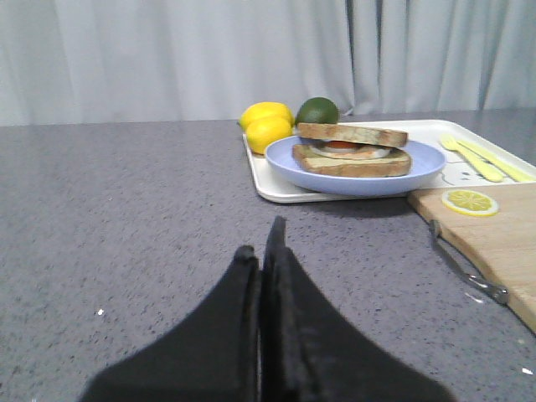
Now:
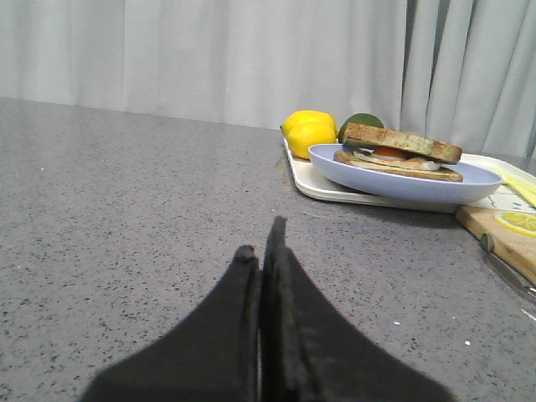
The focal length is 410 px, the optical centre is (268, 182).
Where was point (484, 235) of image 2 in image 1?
[432, 221]
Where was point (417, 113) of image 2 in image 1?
[370, 83]
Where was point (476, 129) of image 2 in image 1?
[428, 89]
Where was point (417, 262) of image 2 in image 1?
[372, 260]
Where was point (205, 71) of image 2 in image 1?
[155, 72]
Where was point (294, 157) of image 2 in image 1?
[254, 155]
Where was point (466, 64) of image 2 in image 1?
[412, 28]
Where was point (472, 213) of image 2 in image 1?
[421, 198]
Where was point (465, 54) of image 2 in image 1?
[409, 18]
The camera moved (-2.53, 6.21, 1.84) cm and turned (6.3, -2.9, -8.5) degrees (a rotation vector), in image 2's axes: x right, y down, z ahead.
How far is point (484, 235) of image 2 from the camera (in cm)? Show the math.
Same point in image 1: (432, 221)
Lens distortion: small
With the camera's turn undone = (432, 221) rotated by (-6.3, 2.9, 8.5) degrees = (449, 295)
Shift in y = 295 - 235 = 60 px
Pixels from centre = 295 - 182 = 113 px
Depth = (focal length × move down - pixels from centre × move ahead) / shift = (410 × 6.21 - 113 × 1.84) / 60 = (2546.1 - 207.92) / 60 = 2338.18 / 60 = 39.0 cm
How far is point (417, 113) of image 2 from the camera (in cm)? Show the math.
Same point in image 1: (370, 83)
Lens distortion: small
With the camera's turn undone = (370, 83) rotated by (-6.3, 2.9, 8.5) degrees = (400, 146)
Shift in y = 146 - 113 = 33 px
Pixels from centre = 146 - 182 = -36 px
Depth = (focal length × move down - pixels from centre × move ahead) / shift = (410 × 6.21 - (-36) × 1.84) / 33 = (2546.1 - (-66.24)) / 33 = 2612.34 / 33 = 79.2 cm
